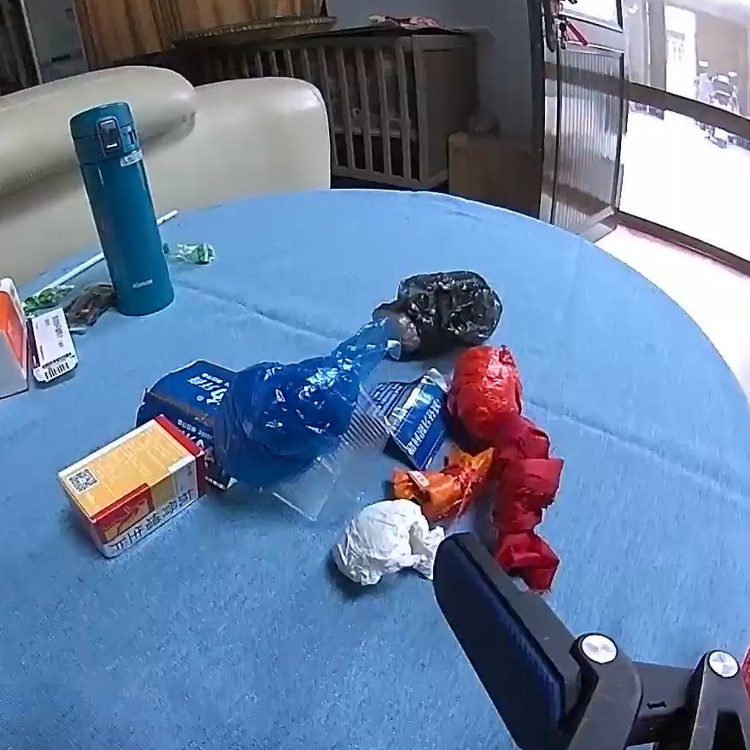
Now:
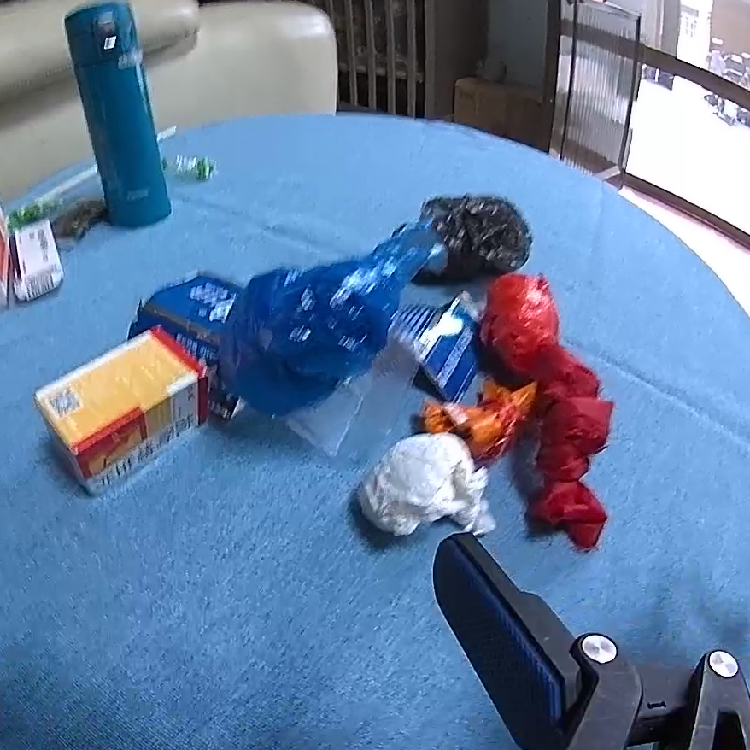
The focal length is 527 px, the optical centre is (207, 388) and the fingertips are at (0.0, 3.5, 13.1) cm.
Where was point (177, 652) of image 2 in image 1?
[181, 686]
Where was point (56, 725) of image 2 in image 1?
[80, 748]
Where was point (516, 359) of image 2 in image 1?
[477, 426]
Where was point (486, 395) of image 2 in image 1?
[451, 460]
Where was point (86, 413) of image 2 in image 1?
[102, 488]
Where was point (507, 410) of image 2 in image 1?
[467, 473]
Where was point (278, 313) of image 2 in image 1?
[258, 404]
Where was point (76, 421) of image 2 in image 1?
[93, 496]
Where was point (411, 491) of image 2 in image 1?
[373, 549]
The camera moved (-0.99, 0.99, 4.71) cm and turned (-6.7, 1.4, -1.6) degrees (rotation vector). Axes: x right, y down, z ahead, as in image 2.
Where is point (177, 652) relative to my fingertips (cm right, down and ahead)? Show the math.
Same point in image 1: (181, 686)
Lens distortion: too large to triangulate
Depth by eye: about 19.9 cm
Right of the camera: about -1.3 cm
Down from the camera: about 10.9 cm
Offset = (right, down, depth) - fingertips = (-1.3, 10.9, 19.9) - (0.0, 3.5, 13.1) = (-1.3, 7.4, 6.8) cm
If I closed now, would that point be between the fingertips? no
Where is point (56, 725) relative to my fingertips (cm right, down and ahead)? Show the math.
Same point in image 1: (80, 748)
Lens distortion: too large to triangulate
Depth by eye: about 17.7 cm
Right of the camera: about -6.2 cm
Down from the camera: about 13.8 cm
Offset = (right, down, depth) - fingertips = (-6.2, 13.8, 17.7) - (0.0, 3.5, 13.1) = (-6.2, 10.3, 4.6) cm
If I closed now, would that point be between the fingertips? no
